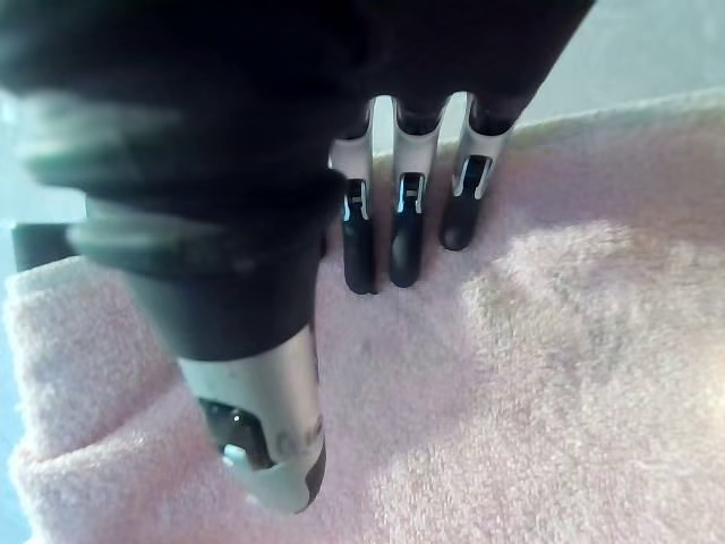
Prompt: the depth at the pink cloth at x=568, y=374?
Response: 14.3 cm

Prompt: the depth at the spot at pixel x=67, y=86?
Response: 4.0 cm

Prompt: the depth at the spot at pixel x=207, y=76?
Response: 4.1 cm

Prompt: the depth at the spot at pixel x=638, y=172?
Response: 14.4 cm

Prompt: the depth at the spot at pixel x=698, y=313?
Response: 14.0 cm

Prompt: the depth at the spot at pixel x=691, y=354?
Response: 13.8 cm

